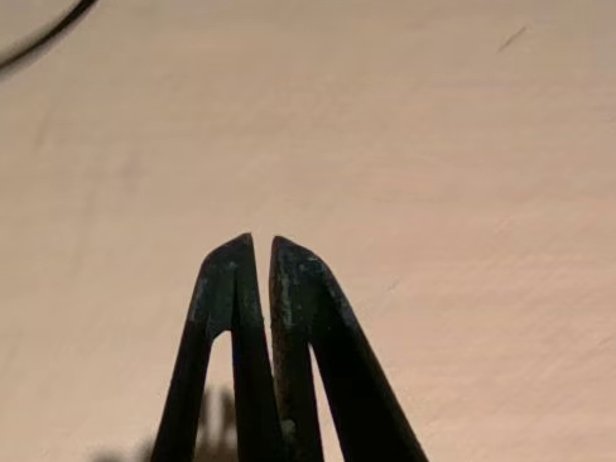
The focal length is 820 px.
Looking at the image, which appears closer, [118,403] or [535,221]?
[118,403]

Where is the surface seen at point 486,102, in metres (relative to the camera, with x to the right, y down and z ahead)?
(0.077, -0.057, 0.386)

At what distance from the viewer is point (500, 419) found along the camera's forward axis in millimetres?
307

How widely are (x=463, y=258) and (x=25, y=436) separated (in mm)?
186

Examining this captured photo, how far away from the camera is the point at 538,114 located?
38.5cm

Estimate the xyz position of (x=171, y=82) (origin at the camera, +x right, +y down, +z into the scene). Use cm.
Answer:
(-6.4, -6.7, 37.3)

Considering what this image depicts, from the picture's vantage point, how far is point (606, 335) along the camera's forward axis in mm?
329

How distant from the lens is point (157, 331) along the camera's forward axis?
309 mm

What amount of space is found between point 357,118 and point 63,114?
13.1 centimetres

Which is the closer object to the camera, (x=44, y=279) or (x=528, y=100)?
(x=44, y=279)

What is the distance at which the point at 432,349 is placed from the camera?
0.319 m

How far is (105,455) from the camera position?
0.284 m

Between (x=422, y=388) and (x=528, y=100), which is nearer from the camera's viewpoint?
(x=422, y=388)

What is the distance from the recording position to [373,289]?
330 millimetres

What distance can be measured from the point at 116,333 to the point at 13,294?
0.149ft

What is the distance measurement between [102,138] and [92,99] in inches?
0.90

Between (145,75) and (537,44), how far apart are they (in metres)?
0.183

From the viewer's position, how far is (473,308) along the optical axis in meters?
0.330

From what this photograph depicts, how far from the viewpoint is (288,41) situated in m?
0.393

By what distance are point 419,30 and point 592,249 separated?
13.2cm

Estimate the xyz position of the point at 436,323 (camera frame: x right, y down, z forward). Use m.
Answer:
(0.048, 0.036, 0.325)
